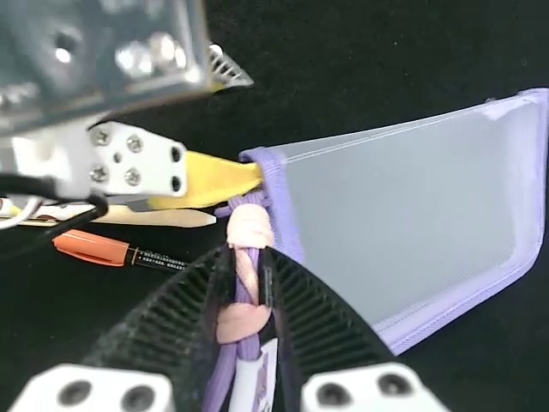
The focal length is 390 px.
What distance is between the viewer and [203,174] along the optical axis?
157 millimetres

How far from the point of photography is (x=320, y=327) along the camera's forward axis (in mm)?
94

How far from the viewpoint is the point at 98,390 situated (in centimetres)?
7.0

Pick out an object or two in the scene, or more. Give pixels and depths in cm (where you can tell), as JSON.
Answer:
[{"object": "small white tag", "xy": [259, 372]}, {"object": "pink-and-purple braided zip pull cord", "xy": [244, 233]}, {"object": "orange cap", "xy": [96, 248], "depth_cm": 22.1}]

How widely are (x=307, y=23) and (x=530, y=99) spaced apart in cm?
18.1

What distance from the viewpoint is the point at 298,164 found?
9.63 inches

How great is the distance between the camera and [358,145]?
10.21 inches

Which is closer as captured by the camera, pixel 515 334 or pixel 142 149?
pixel 142 149

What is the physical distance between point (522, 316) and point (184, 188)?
279 millimetres

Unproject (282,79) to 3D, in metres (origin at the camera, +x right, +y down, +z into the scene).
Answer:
(0.009, -0.081, 0.258)

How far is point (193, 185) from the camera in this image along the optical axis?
0.151 m

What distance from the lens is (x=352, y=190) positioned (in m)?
0.247

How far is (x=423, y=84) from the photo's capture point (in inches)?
10.97

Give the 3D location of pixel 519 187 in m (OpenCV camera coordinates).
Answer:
(0.188, -0.011, 0.293)

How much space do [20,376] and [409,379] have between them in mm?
231

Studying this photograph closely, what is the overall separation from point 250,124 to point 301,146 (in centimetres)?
3.6
